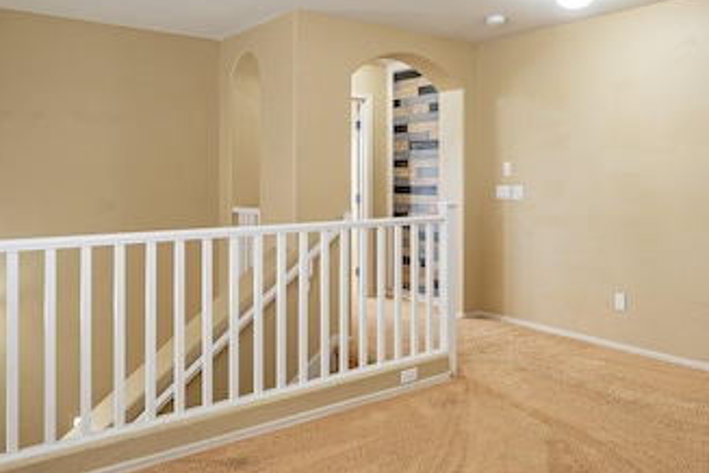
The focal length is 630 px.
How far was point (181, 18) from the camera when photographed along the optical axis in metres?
4.97

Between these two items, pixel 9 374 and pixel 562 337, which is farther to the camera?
pixel 562 337

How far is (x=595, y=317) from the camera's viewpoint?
4.60 meters

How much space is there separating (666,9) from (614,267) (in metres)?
1.86

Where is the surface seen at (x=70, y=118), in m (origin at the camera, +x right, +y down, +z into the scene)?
(-2.19, -0.95, 5.15)

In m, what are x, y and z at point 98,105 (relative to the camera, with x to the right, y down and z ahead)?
(-2.03, -1.08, 5.25)

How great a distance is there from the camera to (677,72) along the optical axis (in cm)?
390

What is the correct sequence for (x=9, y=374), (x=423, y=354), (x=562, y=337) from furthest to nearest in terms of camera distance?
1. (x=562, y=337)
2. (x=423, y=354)
3. (x=9, y=374)

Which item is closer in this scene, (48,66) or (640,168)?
(640,168)

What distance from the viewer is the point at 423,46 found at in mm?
5114

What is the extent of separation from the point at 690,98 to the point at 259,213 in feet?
11.2

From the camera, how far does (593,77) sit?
14.6 ft

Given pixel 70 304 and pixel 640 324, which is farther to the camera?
pixel 70 304

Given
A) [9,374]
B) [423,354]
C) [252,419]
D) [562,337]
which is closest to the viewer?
[9,374]

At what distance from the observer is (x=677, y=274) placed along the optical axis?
4.03 metres

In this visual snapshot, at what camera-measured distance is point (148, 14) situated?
487cm

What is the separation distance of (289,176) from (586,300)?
2432 mm

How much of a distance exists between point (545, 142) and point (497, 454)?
283 cm

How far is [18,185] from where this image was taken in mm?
5009

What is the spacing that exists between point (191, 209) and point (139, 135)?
775 millimetres

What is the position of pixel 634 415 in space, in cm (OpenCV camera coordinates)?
(147, 93, 322)

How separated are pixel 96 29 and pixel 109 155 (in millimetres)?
1008

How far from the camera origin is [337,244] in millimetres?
4692
